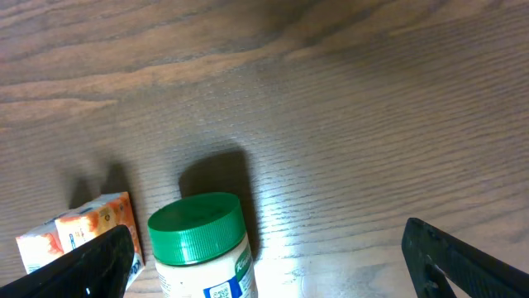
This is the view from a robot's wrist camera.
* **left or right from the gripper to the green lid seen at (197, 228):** Left.
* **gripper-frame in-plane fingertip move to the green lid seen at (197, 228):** 0.039 metres to the left, 0.040 metres down.
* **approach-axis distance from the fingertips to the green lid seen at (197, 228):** 0.055 metres.
